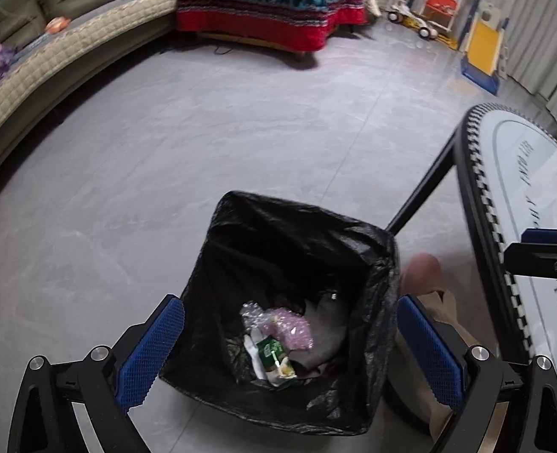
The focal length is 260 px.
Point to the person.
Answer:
[431, 304]

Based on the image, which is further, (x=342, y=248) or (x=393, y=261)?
(x=342, y=248)

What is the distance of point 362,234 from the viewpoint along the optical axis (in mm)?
437

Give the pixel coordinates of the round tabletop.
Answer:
(517,200)

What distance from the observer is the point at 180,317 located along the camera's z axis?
0.105 metres

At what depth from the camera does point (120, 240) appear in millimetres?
635

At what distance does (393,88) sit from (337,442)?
57.33 inches

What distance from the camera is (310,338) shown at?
48.5 centimetres

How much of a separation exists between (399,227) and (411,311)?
1.752ft

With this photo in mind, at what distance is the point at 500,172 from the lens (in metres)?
0.265

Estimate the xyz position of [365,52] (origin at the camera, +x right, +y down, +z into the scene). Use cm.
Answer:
(53.8, -112.1, 135.1)

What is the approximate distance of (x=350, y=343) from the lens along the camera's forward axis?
15.04 inches

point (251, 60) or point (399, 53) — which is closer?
point (251, 60)

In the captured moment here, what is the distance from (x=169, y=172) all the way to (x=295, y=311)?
0.559 m

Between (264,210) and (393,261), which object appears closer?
(393,261)

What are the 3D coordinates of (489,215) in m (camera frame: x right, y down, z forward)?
(0.234, -0.014, 0.223)

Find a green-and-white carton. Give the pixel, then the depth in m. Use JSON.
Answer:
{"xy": [274, 355], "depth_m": 0.470}

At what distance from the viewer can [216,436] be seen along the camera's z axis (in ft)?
1.375

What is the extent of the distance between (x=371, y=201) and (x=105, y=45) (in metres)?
1.400

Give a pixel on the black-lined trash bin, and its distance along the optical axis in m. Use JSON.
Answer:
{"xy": [248, 232], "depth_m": 0.477}

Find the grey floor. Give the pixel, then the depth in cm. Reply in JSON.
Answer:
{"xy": [163, 151], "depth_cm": 80.0}

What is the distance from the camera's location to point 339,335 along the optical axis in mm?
489
